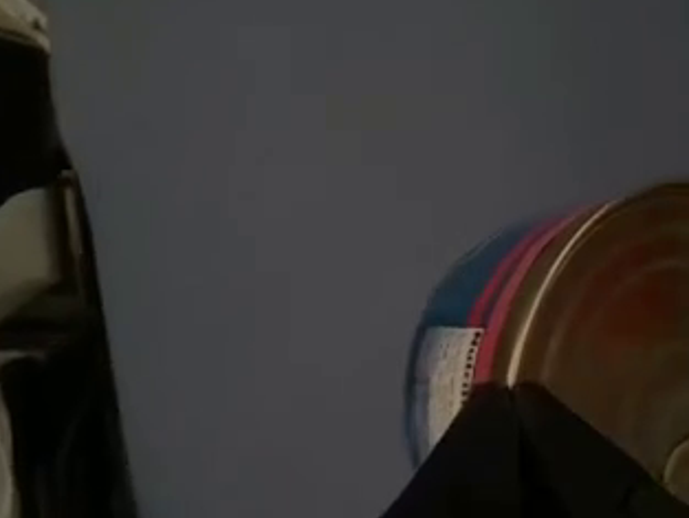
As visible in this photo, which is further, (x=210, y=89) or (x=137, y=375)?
(x=137, y=375)

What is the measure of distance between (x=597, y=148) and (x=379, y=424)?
4.73 inches

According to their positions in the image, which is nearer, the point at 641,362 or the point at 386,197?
the point at 641,362

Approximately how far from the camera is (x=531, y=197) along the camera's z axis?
203 millimetres

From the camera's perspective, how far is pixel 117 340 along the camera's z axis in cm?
39.6

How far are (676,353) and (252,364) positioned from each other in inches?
8.42

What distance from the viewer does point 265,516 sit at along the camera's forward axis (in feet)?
0.973

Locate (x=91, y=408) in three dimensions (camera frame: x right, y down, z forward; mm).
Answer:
(-136, 82, 406)

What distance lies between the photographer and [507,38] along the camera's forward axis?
8.29 inches

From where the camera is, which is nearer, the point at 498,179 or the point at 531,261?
the point at 531,261

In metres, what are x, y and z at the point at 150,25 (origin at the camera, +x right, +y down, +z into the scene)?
(-0.094, -0.114, 0.370)

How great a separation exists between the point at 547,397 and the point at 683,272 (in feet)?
0.145

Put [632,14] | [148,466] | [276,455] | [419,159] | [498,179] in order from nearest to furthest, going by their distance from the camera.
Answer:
[632,14] → [498,179] → [419,159] → [276,455] → [148,466]

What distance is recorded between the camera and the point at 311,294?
0.906 feet

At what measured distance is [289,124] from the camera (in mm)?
288

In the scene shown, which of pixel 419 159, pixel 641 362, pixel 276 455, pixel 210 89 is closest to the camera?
pixel 641 362

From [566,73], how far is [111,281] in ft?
0.938

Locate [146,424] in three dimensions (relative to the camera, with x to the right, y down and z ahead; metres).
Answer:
(-0.099, 0.084, 0.373)

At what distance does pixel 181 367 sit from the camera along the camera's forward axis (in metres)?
0.348

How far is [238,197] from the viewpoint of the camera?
313 mm

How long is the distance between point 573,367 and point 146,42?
0.321 meters

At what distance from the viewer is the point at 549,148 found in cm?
19.9

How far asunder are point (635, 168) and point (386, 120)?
0.095 meters
